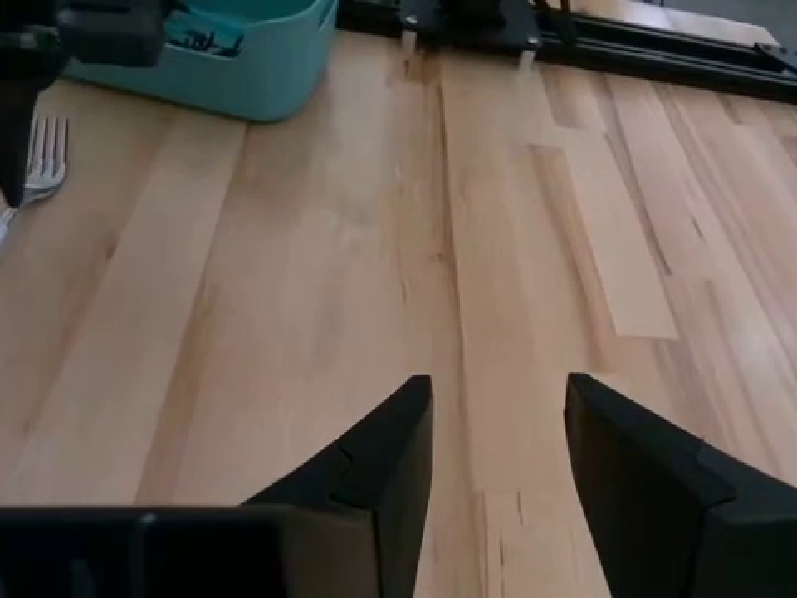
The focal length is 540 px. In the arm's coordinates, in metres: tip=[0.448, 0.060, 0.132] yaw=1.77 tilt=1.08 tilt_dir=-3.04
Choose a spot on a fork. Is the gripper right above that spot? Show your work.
Fork: pixel (47, 156)
Spot straight below the gripper: (414, 574)
Error right in the picture ≈ -0.227 m
Error up in the picture ≈ 0.205 m
Picture right, in the arm's axes = (cos(yaw), sin(yaw)) = (cos(1.77), sin(1.77)) = (-0.198, 0.980)
Picture up, in the arm's axes = (-sin(yaw), cos(yaw)) = (-0.980, -0.198)
Move = error right · picture right + error up · picture up = -0.227 · (-0.198, 0.980) + 0.205 · (-0.980, -0.198) = (-0.156, -0.263) m
Goal = tip + move = (0.448, 0.060) + (-0.156, -0.263) = (0.292, -0.203) m
Distance to move = √((-0.156)² + (-0.263)²) = 0.306 m
Lined up (within 0.02 m)? 0.306 ≥ 0.02, so no
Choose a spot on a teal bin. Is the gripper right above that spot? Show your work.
Teal bin: pixel (238, 68)
Spot straight below the gripper: (414, 574)
Error right in the picture ≈ -0.130 m
Error up in the picture ≈ 0.258 m
Picture right, in the arm's axes = (cos(yaw), sin(yaw)) = (cos(1.77), sin(1.77)) = (-0.198, 0.980)
Picture up, in the arm's axes = (-sin(yaw), cos(yaw)) = (-0.980, -0.198)
Move = error right · picture right + error up · picture up = -0.130 · (-0.198, 0.980) + 0.258 · (-0.980, -0.198) = (-0.227, -0.178) m
Goal = tip + move = (0.448, 0.060) + (-0.227, -0.178) = (0.221, -0.118) m
Distance to move = √((-0.227)² + (-0.178)²) = 0.288 m
Lined up (within 0.02 m)? 0.288 ≥ 0.02, so no
